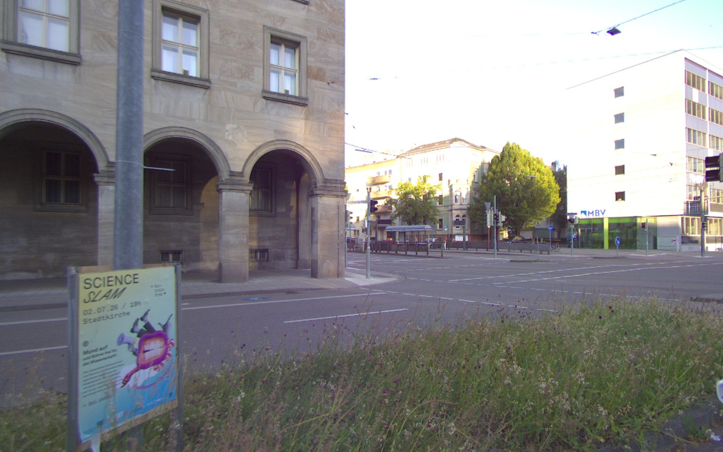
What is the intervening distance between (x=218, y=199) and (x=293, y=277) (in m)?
3.82

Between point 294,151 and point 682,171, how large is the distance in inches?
2016

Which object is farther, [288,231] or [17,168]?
[288,231]

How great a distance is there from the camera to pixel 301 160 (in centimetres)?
1550

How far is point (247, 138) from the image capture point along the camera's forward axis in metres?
14.0

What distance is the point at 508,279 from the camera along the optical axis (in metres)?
14.9

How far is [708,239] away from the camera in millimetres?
51853

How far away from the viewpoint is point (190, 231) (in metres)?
16.2

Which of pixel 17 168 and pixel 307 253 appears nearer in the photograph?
pixel 17 168

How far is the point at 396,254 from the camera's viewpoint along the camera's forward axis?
32357mm

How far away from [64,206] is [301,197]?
913 cm

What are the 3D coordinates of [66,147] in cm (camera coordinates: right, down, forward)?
(-1074, -275, 1407)

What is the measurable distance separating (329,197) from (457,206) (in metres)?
50.7

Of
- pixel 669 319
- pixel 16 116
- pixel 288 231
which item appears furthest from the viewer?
pixel 288 231

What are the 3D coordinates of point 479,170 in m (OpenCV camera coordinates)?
(20.48, -9.26, 68.18)

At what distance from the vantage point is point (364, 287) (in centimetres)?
1272

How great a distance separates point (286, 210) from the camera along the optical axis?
1830 centimetres

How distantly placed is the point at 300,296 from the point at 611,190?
54.8 meters

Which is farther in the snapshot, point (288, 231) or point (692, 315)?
point (288, 231)

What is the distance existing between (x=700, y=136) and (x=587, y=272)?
160 feet

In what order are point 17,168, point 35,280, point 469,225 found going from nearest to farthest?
1. point 35,280
2. point 17,168
3. point 469,225

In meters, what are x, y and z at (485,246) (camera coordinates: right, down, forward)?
(13.54, 2.14, 42.70)

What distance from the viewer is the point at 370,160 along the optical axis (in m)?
77.7
